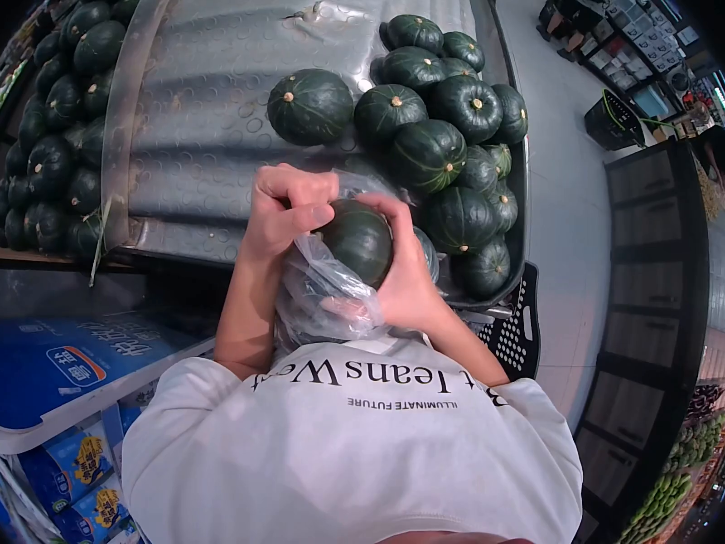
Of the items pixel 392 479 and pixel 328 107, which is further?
pixel 328 107

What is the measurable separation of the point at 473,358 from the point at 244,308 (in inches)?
10.23

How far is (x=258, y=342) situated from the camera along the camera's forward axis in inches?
12.20

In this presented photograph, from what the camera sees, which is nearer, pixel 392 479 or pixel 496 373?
pixel 392 479

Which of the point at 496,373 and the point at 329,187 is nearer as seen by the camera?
the point at 329,187

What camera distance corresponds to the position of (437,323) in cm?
26.0

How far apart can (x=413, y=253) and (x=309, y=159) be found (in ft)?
0.726

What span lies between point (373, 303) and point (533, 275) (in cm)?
93.9

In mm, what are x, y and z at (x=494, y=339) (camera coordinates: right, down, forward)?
(549, 272, 1037)

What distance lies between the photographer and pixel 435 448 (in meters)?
0.173

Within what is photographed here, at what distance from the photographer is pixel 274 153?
35.1cm

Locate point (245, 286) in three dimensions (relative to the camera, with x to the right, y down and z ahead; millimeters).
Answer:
(-121, 14, 272)

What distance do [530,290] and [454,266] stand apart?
2.329 ft

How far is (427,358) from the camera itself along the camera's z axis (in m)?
0.276

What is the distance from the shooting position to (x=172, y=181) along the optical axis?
14.39 inches

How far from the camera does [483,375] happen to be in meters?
0.292

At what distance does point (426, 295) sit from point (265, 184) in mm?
168

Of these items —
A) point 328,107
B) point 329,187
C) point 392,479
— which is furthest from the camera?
point 328,107

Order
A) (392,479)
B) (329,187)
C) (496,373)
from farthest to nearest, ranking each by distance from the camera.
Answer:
(496,373)
(329,187)
(392,479)

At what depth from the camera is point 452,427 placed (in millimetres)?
190

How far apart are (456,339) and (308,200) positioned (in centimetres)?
19.9

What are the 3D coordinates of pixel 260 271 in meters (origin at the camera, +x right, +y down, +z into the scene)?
(-0.101, -0.001, 0.266)

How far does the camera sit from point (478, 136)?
301 millimetres
